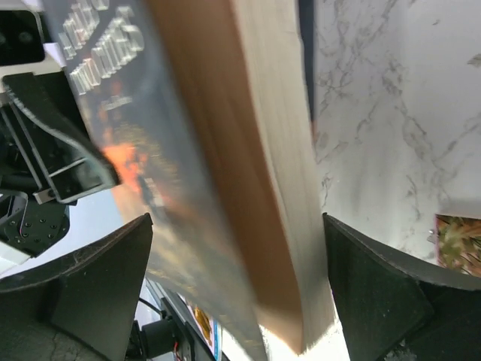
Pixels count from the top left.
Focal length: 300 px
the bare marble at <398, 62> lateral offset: 9 cm right
